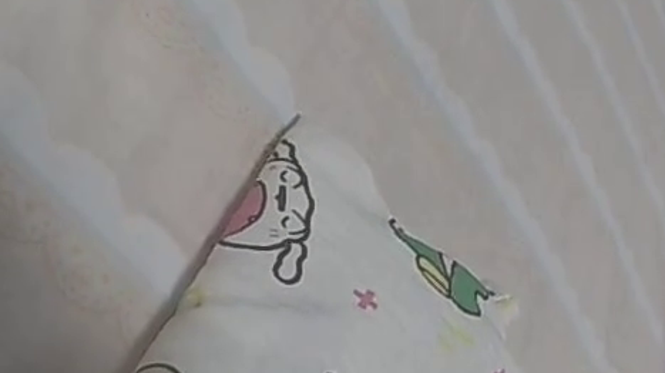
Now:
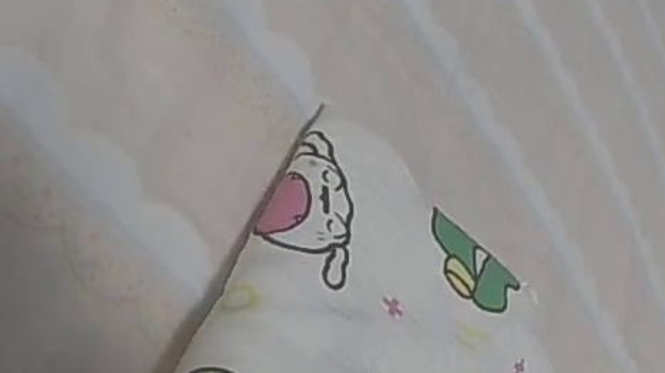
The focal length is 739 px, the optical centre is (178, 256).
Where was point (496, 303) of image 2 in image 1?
[471, 307]
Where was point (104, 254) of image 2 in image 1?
[85, 265]
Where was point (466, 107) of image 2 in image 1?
[446, 119]
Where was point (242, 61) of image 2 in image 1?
[222, 76]
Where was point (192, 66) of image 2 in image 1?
[173, 80]
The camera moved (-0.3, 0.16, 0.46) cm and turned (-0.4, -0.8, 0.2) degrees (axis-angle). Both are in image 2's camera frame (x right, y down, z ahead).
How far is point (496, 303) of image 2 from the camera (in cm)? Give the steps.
Same point in image 1: (471, 307)
Lens distortion: too large to triangulate
Depth: about 24.3 cm
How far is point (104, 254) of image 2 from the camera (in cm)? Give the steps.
Same point in image 1: (85, 265)
Lens distortion: small
Without the rotation = (85, 265) rotated by (0.4, 0.8, -0.2) degrees = (95, 260)
Parallax in x = 95 - 104 = -9 px, too small to triangulate
Depth: about 19.1 cm
